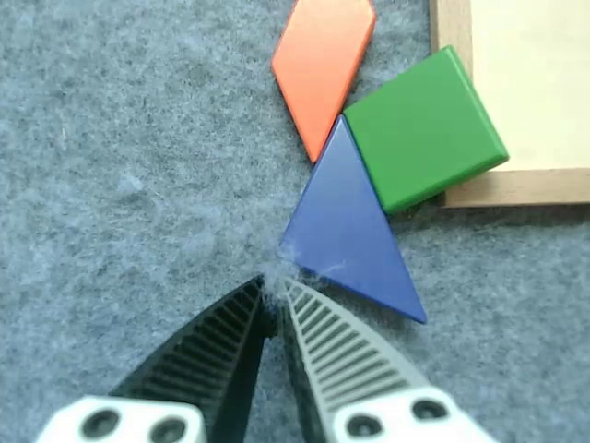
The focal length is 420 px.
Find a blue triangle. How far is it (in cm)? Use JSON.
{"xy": [350, 240], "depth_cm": 12.0}
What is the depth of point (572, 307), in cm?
12.5
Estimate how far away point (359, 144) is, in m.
0.123
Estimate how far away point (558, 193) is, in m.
0.118
